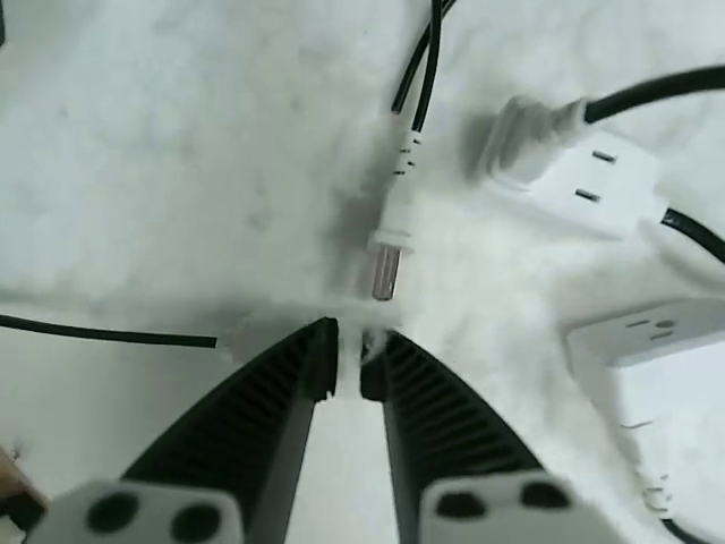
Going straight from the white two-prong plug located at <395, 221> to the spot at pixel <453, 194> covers 2.0 cm.
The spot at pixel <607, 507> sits 16.0 cm from the camera.
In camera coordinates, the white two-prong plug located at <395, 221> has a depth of 16.2 cm.
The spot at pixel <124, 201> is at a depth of 16.5 cm.
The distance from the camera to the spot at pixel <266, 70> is 16.5 cm.
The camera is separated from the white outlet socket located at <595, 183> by 14.5 cm.
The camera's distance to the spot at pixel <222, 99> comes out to 16.5 cm.
